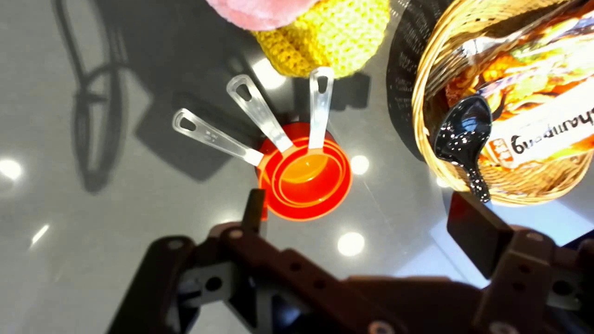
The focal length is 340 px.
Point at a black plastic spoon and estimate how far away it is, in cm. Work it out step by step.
Location: (464, 130)
Endpoints: (433, 147), (482, 148)
Span in the image = √((482 − 433)² + (148 − 147)²) = 49 px
Actual span ≈ 4.6 cm
Distance = focal length × actual span / span in the image = 340 × 4.6 / 49 = 31.9 cm
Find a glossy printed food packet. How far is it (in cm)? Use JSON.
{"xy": [543, 134], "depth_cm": 31.7}
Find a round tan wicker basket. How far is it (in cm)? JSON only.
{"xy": [419, 106], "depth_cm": 27.7}
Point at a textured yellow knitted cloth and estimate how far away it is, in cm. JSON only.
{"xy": [334, 37], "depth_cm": 24.9}
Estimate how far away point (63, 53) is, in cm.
28.4
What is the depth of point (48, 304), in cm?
39.8
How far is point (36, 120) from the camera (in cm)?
30.4
